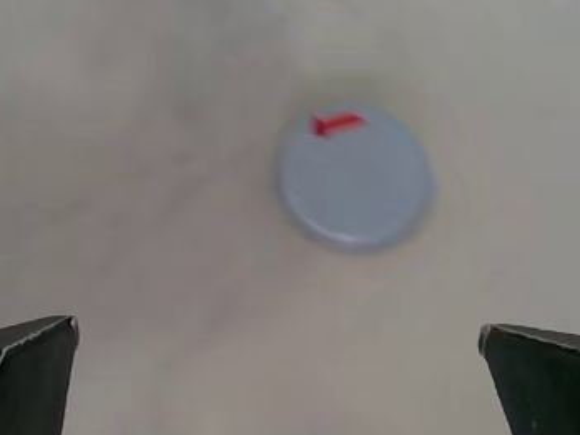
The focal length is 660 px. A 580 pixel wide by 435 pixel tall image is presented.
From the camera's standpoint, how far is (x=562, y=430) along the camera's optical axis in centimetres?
8.3

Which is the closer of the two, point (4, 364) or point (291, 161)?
point (4, 364)

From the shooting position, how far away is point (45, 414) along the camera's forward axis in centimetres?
8.3

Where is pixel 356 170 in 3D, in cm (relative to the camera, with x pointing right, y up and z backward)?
(2.3, 1.6, -23.4)

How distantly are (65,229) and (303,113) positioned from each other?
97 mm

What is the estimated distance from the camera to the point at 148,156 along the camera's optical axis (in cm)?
23.7

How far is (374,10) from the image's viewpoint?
0.895ft

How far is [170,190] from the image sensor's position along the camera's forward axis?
9.16 inches

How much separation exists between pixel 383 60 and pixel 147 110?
93mm

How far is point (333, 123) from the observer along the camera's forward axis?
0.24 m

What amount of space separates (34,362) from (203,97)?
0.18 m

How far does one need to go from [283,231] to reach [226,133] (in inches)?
1.75

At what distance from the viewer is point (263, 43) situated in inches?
10.40

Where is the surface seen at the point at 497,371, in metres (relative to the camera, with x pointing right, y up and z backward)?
(0.032, -0.024, -0.103)

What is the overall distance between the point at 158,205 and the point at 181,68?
0.06 meters

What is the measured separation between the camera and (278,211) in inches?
9.19

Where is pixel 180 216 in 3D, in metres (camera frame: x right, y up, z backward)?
(-0.039, 0.000, -0.229)

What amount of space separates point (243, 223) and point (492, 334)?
13.5 centimetres

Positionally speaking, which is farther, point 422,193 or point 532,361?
point 422,193

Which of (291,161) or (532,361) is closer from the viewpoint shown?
(532,361)

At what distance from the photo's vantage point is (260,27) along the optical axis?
0.27m
